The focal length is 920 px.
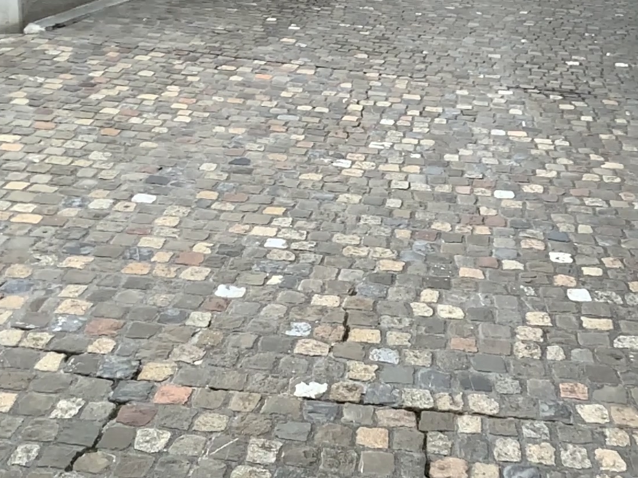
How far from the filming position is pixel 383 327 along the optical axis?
2.94 meters

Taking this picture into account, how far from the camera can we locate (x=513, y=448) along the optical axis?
238 centimetres

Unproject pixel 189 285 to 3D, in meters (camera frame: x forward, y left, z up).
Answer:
(3.16, 0.44, -0.16)

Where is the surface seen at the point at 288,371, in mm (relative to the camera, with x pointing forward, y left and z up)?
(2690, 88, -384)

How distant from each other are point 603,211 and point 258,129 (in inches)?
70.2

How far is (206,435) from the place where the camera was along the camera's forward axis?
2399mm

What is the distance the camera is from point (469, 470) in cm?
230

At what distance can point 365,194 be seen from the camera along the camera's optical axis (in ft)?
13.0

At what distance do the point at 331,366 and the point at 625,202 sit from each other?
190cm

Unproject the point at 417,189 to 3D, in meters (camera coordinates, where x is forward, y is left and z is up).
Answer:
(4.03, -0.44, 0.22)

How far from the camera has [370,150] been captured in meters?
4.45

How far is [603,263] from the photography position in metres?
3.42

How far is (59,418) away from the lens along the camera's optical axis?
244cm

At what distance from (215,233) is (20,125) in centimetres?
158

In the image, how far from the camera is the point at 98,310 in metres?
2.97
